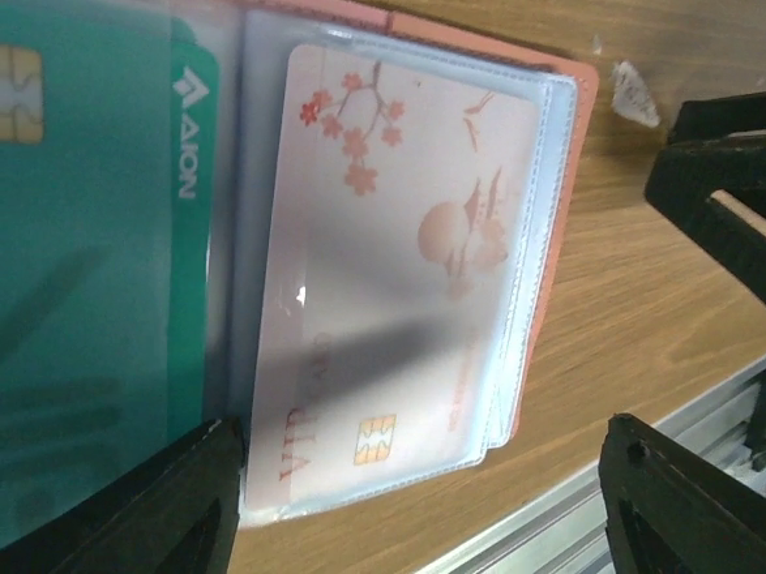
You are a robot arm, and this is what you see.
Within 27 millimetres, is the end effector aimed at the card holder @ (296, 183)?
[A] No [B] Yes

A

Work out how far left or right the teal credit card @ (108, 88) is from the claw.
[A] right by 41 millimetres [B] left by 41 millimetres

B

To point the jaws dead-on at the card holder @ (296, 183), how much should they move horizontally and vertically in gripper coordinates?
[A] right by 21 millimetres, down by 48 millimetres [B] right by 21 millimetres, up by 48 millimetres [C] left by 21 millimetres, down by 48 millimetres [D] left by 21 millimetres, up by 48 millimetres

D

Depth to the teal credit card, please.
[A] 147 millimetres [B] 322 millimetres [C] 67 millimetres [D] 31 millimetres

C

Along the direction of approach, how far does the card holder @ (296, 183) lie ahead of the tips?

12 millimetres

